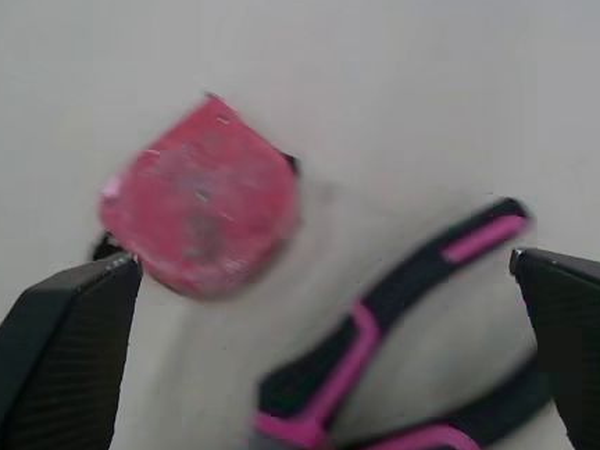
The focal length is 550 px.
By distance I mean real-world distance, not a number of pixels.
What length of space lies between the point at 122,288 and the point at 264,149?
101 mm

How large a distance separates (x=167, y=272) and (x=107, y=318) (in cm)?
9.0

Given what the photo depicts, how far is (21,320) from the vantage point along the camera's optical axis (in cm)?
6.6

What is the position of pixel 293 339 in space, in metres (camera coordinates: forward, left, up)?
(0.167, 0.002, -0.035)

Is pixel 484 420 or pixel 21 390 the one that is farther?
pixel 484 420

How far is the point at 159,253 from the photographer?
0.572 feet

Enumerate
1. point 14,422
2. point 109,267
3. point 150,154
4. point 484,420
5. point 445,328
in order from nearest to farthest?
point 14,422
point 109,267
point 484,420
point 445,328
point 150,154

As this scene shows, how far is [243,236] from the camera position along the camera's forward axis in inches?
6.92

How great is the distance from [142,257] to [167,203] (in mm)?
20

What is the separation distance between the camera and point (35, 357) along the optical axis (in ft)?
0.200

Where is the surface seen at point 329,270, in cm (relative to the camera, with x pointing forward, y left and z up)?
(17.8, -1.0, -1.5)

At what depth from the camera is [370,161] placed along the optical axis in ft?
0.642

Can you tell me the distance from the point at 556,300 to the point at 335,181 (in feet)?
0.366

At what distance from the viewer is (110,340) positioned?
8.4 centimetres

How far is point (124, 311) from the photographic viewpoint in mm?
92

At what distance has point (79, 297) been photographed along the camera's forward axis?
0.072m

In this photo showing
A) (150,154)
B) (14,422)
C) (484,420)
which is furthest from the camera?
(150,154)

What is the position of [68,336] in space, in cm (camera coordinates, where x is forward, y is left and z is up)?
(6.8, 2.9, -1.4)

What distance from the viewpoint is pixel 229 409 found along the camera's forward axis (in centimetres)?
15.7

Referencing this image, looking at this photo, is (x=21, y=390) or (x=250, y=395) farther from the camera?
(x=250, y=395)

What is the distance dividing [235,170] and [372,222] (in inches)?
1.95

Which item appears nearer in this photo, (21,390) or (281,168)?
(21,390)

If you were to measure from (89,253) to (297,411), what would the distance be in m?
0.094
